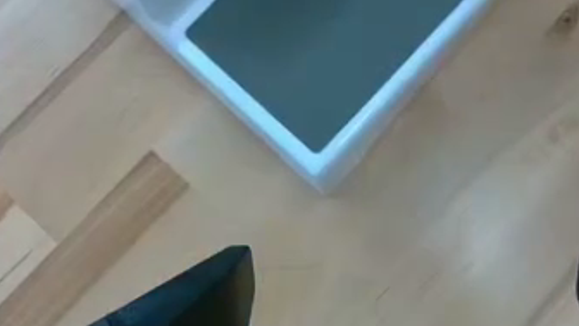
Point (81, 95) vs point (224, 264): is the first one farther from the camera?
Yep.
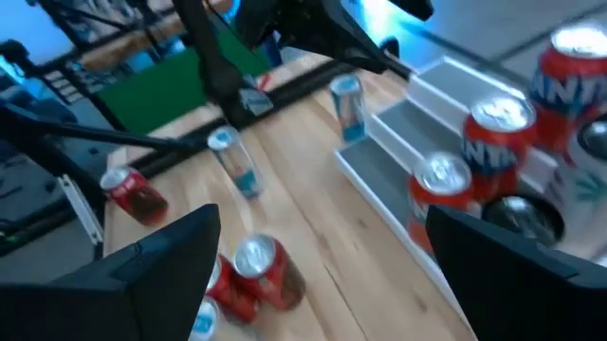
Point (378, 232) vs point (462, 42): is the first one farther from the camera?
Nope.
